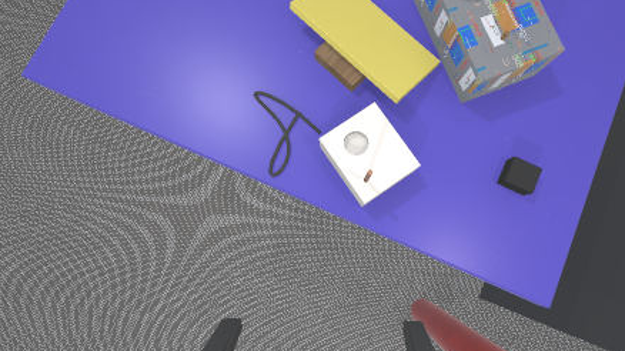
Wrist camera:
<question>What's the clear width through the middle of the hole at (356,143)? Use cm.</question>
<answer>3 cm</answer>
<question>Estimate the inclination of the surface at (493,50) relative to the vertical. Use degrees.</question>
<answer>90°</answer>
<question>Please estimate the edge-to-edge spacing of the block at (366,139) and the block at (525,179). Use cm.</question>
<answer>10 cm</answer>
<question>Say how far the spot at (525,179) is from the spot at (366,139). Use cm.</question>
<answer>19 cm</answer>
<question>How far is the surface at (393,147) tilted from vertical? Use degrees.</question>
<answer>90°</answer>
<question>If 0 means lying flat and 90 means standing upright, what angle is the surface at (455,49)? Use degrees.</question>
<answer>90°</answer>
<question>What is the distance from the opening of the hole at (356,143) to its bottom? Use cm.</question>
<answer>1 cm</answer>
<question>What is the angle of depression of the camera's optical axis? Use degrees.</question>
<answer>79°</answer>
